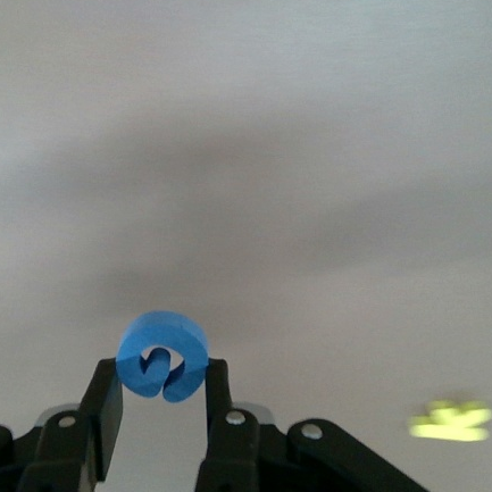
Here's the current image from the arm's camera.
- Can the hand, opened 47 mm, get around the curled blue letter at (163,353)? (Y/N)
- Y
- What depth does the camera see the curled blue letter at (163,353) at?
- 0.155 m
